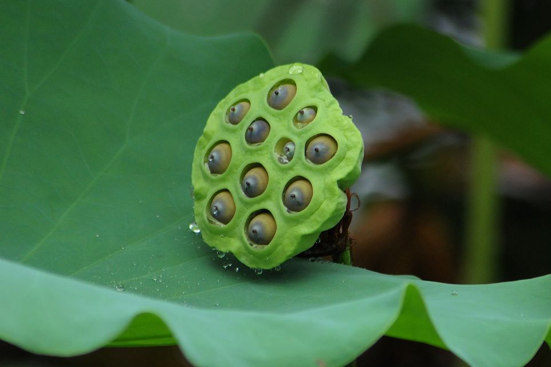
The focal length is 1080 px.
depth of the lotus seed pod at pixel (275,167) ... 47 cm
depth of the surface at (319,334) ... 40 cm
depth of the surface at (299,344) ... 39 cm
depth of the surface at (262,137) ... 48 cm
